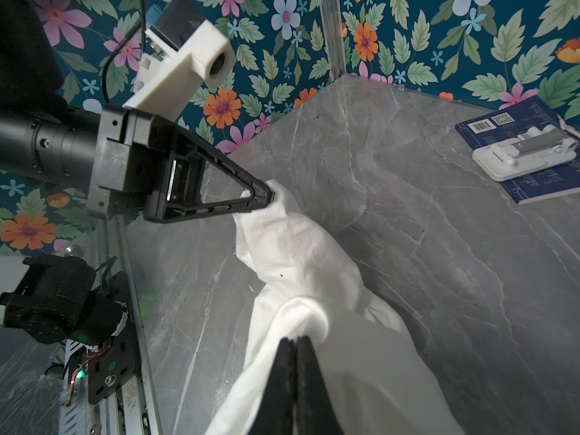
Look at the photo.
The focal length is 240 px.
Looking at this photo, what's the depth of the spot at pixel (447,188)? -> I'd say 38.5 centimeters.
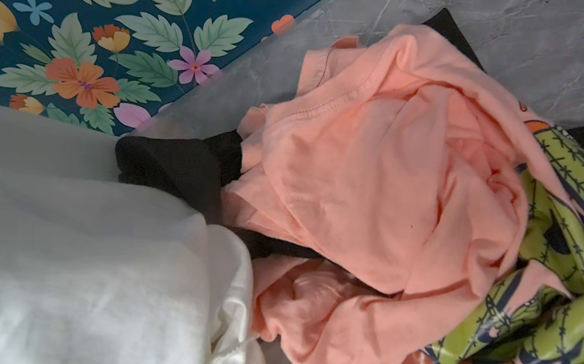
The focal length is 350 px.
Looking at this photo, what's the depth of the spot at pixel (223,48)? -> I'd say 48.2 centimeters.
